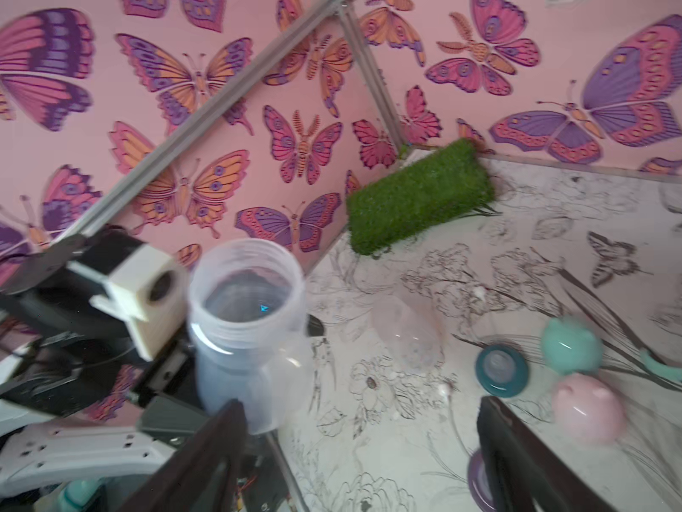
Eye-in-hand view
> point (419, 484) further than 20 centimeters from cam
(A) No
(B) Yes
(B) Yes
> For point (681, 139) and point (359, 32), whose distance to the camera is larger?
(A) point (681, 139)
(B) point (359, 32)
(B) point (359, 32)
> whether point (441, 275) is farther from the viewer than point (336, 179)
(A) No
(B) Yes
(A) No
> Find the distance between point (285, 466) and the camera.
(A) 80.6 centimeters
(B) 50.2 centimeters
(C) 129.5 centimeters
(B) 50.2 centimeters
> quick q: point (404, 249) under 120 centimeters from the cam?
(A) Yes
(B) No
(A) Yes
